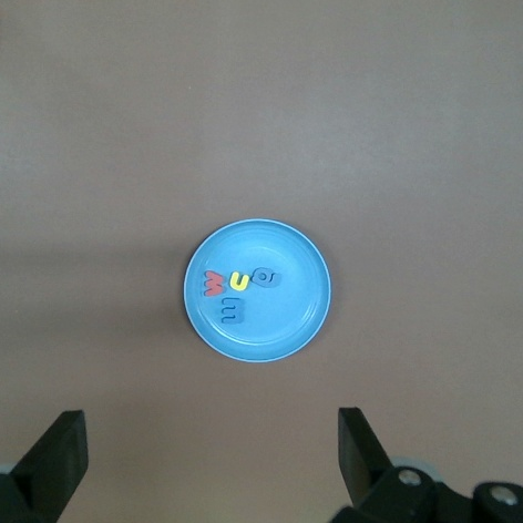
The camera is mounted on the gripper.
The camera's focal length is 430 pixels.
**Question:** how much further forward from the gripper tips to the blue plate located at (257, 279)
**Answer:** About 42.9 cm

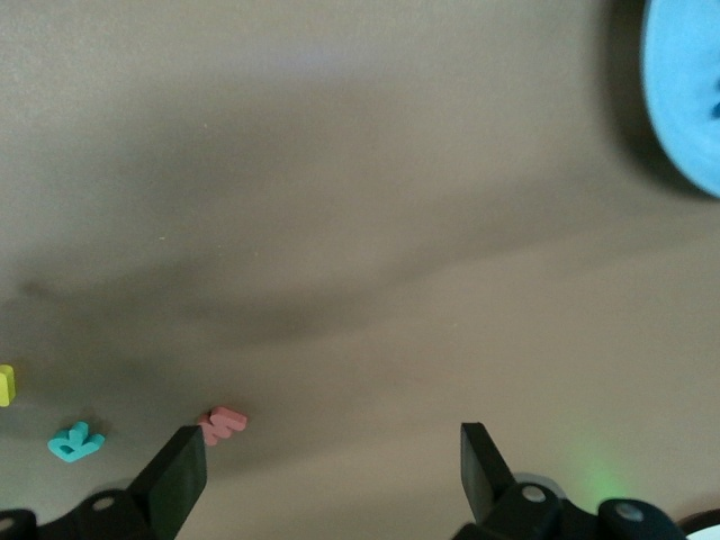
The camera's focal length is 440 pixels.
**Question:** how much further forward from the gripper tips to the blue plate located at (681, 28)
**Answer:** About 4.6 cm

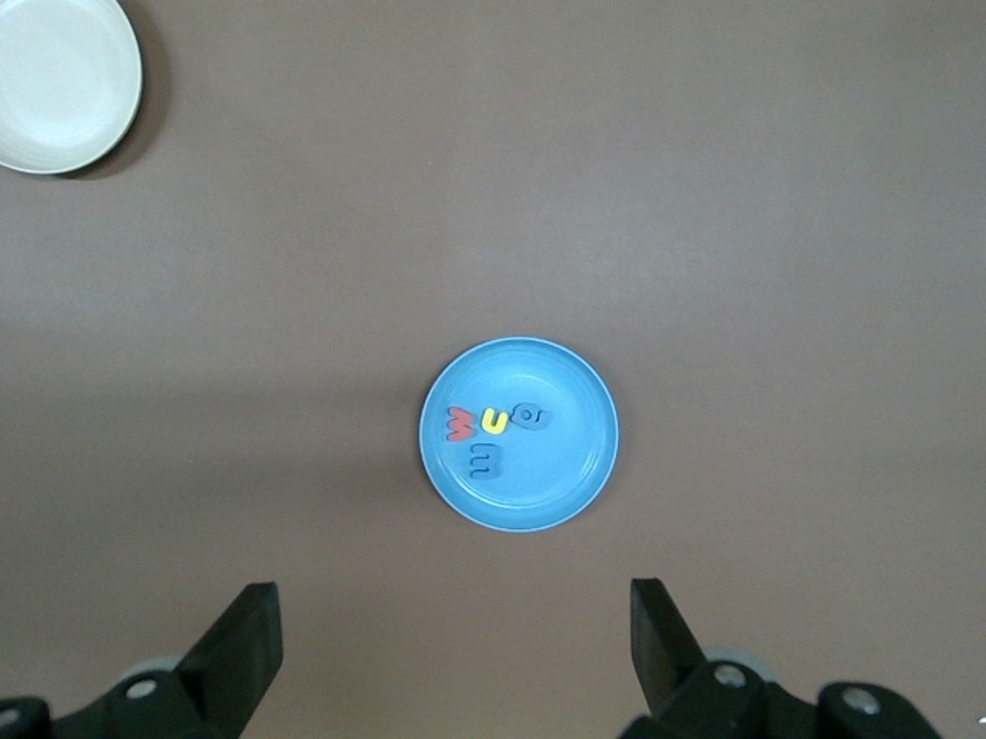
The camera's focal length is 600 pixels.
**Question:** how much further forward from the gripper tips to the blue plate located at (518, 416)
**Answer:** About 44.3 cm

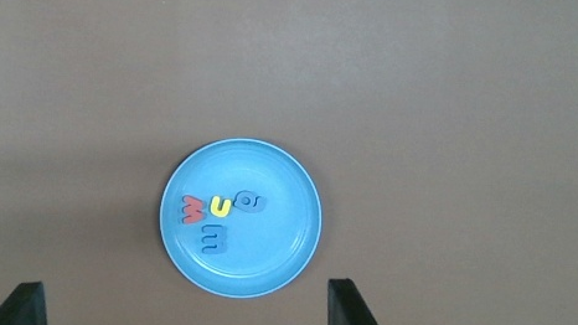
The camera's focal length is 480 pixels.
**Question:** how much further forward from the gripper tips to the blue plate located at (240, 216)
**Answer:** About 43.1 cm

